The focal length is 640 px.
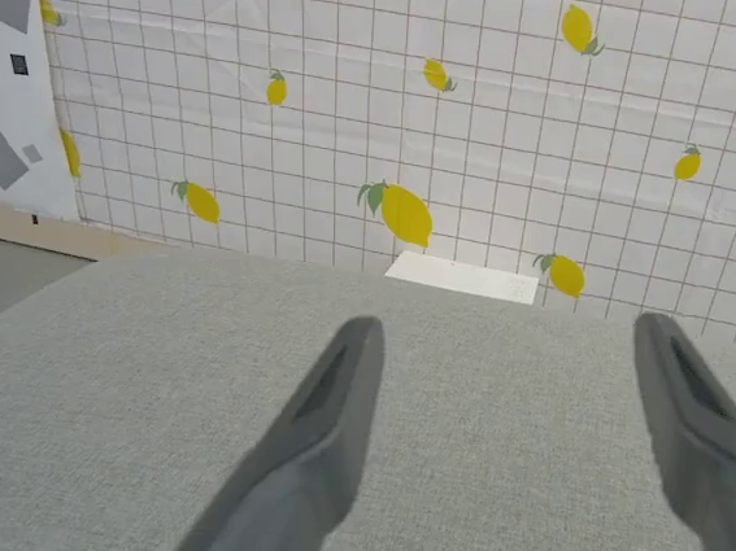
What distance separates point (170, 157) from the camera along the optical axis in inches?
43.24

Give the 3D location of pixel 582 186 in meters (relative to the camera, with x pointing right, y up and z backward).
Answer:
(0.304, 0.131, -0.882)

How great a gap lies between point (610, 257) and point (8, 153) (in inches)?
40.54

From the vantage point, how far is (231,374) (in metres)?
0.365

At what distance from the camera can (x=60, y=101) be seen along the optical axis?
111.7 cm

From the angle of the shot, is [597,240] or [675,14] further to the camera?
[597,240]

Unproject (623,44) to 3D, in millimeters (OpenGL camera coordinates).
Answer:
(327, 301, -787)

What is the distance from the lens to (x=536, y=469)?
294mm

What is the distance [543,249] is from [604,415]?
0.640m

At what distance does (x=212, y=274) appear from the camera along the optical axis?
19.03 inches

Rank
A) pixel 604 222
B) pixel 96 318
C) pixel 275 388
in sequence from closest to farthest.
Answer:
pixel 275 388, pixel 96 318, pixel 604 222

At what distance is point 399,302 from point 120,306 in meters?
0.177

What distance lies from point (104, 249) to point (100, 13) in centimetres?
40.1

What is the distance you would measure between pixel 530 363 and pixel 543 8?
23.56 inches

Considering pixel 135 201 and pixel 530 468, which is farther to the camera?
pixel 135 201

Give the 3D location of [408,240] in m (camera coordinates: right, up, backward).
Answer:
(0.064, 0.057, -1.017)

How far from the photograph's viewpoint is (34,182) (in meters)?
1.216

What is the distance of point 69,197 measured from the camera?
1206 mm

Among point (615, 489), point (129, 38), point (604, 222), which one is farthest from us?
point (129, 38)

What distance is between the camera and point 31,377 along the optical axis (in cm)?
36.3

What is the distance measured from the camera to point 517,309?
44.0 centimetres

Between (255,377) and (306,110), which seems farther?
(306,110)

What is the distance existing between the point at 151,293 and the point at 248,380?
0.425 ft
